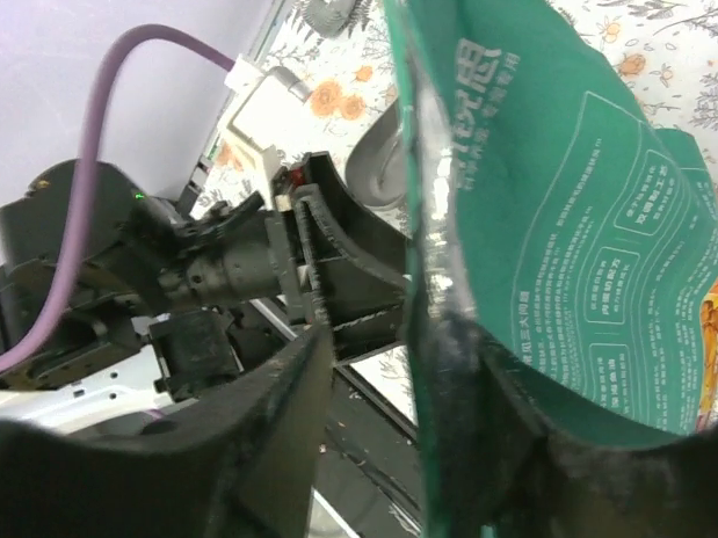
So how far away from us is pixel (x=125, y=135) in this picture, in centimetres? Approx. 67.7cm.
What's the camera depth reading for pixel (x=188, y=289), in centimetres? Approx. 31.2cm.
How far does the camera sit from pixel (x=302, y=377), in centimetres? Approx. 11.1cm.
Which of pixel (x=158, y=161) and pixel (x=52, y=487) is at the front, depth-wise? Pixel (x=52, y=487).
